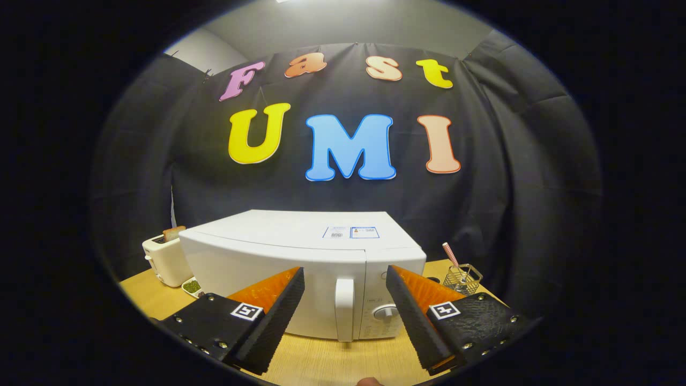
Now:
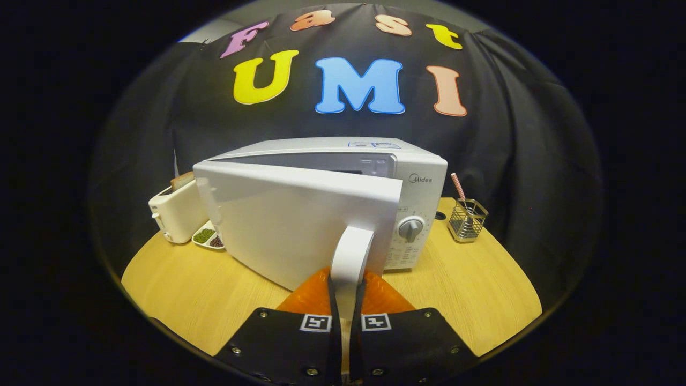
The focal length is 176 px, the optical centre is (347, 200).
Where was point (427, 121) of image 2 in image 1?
[420, 184]
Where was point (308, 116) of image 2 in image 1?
[299, 182]
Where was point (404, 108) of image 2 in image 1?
[395, 172]
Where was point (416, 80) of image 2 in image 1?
[407, 136]
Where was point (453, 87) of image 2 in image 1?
[445, 138]
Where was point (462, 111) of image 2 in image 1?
[455, 166]
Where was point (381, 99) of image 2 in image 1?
[371, 164]
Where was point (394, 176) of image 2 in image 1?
[364, 274]
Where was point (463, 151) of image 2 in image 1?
[459, 210]
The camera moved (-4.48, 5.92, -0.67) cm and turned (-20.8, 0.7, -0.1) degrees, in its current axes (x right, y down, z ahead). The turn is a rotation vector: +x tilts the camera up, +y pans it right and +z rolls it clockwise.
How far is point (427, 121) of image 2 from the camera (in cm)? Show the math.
Match in image 1: (420, 184)
Lens distortion: too large to triangulate
Estimated depth ≈ 57.2 cm
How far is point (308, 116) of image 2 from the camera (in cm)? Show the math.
Match in image 1: (299, 182)
Lens distortion: too large to triangulate
Estimated depth ≈ 58.7 cm
